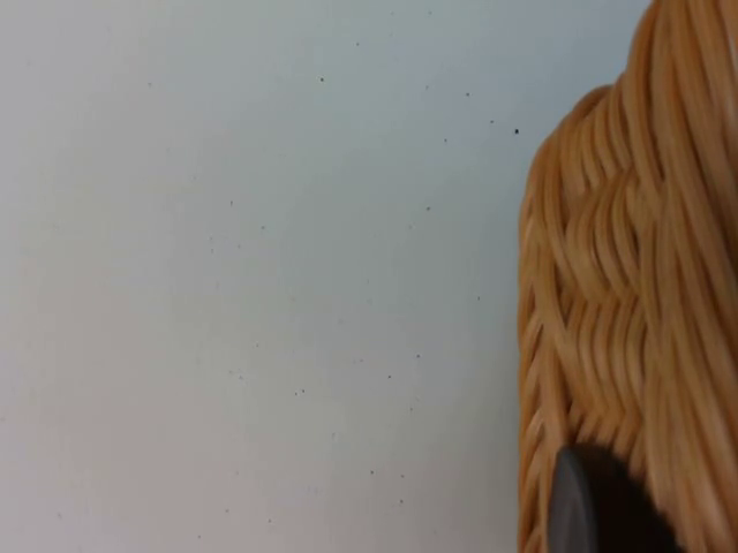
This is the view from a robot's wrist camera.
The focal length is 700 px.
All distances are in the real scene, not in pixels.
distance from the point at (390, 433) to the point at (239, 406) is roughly 51mm
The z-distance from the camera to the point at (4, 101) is 205mm.
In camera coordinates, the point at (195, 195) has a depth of 225mm.
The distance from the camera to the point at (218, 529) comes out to 205mm.
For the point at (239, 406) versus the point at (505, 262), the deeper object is the point at (505, 262).
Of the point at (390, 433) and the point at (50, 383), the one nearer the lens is the point at (50, 383).
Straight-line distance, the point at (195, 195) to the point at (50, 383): 71mm.
